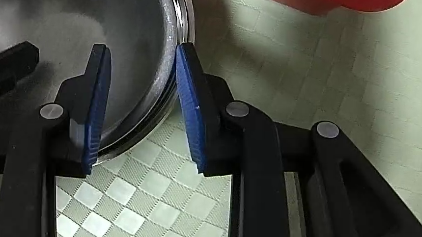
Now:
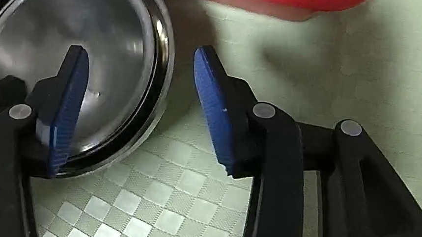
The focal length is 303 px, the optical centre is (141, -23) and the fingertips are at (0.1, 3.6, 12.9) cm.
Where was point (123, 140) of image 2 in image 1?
[138, 129]
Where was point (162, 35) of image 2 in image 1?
[182, 16]
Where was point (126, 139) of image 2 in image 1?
[140, 128]
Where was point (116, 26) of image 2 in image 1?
[131, 0]
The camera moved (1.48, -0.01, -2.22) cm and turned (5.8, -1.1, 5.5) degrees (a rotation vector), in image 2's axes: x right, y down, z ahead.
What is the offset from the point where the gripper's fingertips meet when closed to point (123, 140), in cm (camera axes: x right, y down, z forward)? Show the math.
Same point in image 1: (138, 129)
Lens distortion: too large to triangulate
Depth by eye ≈ 14.6 cm
Right of the camera ≈ -1.0 cm
Down from the camera ≈ 8.8 cm
Offset = (right, down, depth) − fingertips = (-1.0, 8.8, 14.6) − (0.1, 3.6, 12.9) = (-1.1, 5.2, 1.7) cm
If I closed now, would that point be between the fingertips? no
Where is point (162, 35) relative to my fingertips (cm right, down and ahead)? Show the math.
Same point in image 1: (182, 16)
Lens distortion: small
With the camera's turn undone = (182, 16) rotated by (-5.8, 1.1, -5.5) degrees = (194, 43)
Shift in x = 194 − 162 = 32 px
Pixels from centre = 194 − 141 = 53 px
Depth = (focal length × move right − pixels from centre × move ahead) / shift = (303 × 1.48 − 53 × (-2.22)) / 32 = (448.44 − (-117.66)) / 32 = 566.1 / 32 = 17.7 cm
Right of the camera = (x − centre x) × depth / focal length = (162 − 141) × 17.7 / 303 = 1.2 cm
Down from the camera = (y − centre y) × depth / focal length = (35 − (-23)) × 17.7 / 303 = 3.4 cm
Offset = (right, down, depth) − fingertips = (1.2, 3.4, 17.7) − (0.1, 3.6, 12.9) = (1.1, -0.2, 4.8) cm
If I closed now, would that point be between the fingertips? no
